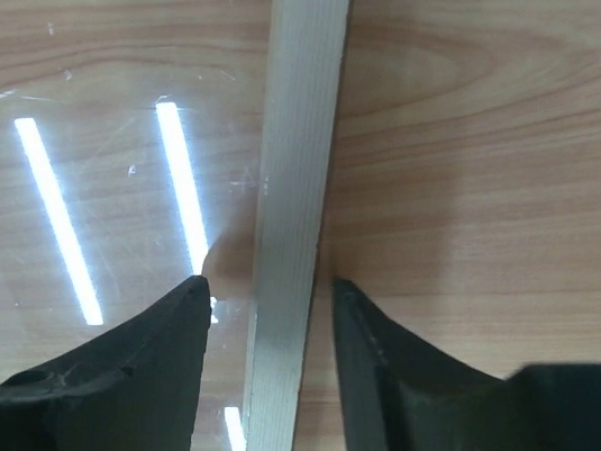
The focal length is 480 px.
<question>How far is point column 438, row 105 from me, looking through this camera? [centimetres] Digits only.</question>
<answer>12.9</answer>
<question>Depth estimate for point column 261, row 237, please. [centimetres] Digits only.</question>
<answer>14.3</answer>
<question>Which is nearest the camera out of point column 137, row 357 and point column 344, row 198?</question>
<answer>point column 137, row 357</answer>
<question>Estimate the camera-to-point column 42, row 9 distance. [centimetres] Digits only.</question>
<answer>13.3</answer>
